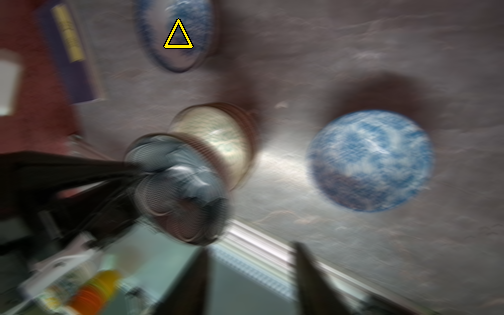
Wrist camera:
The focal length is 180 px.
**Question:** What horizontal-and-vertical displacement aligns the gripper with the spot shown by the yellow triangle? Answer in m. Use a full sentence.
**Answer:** Aligning the claw with the spot shown by the yellow triangle in the gripper frame takes 0.113 meters left and 0.122 meters up.

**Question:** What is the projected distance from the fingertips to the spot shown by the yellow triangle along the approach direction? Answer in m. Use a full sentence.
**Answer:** Moving straight along its axis, the tool tip reaches the level of the spot shown by the yellow triangle after 0.261 meters.

